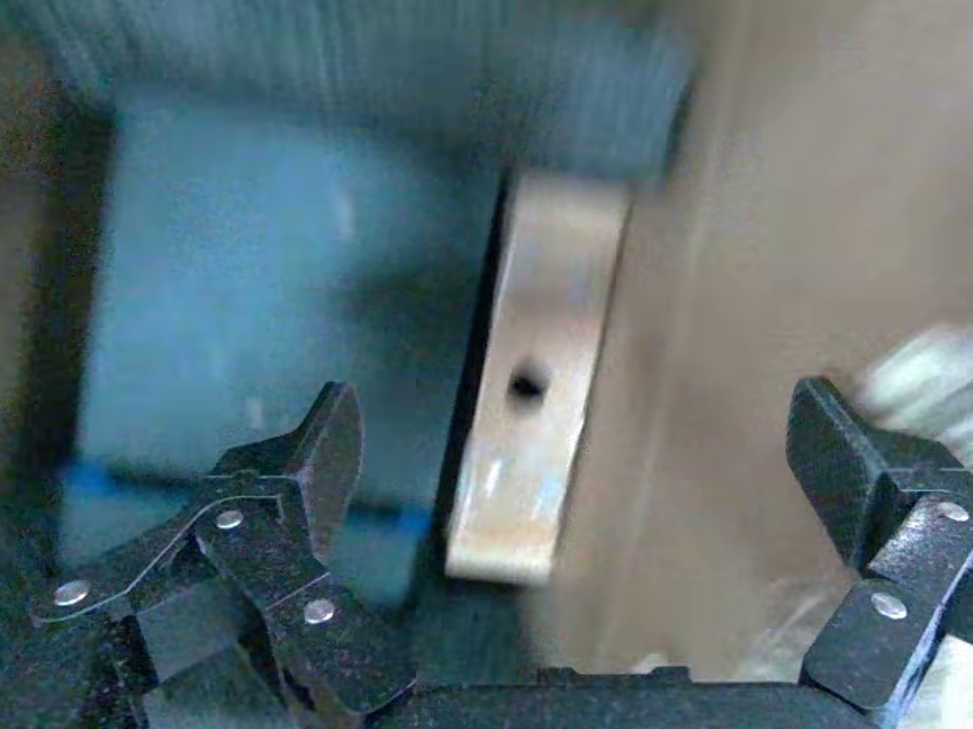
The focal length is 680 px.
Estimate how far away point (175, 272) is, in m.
0.285
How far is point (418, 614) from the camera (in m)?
0.337
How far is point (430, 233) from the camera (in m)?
0.297
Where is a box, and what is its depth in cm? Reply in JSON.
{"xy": [529, 465], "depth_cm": 32.1}
